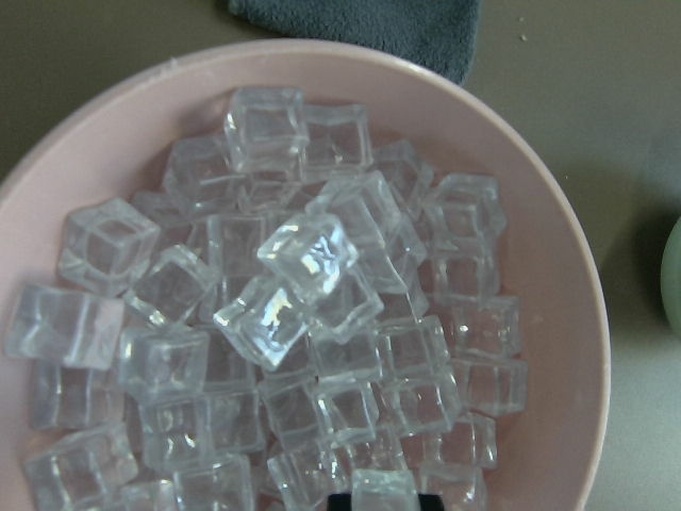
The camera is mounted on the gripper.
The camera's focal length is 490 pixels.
Say how far point <394, 302> is from point <26, 330>. (Unit: inches)
Answer: approx. 4.8 in
distance from camera to point <78, 197> (inches)?
Answer: approx. 5.7 in
When you look at this picture and think about how far things are from the camera, which would you say is nearer, point <303, 490> or point <26, 330>?
Answer: point <26, 330>
Which lies at the greater depth: point <465, 159> or point <45, 53>?
Answer: point <45, 53>
What's nearer the camera in this picture, point <127, 369> or point <394, 302>?
Answer: point <127, 369>
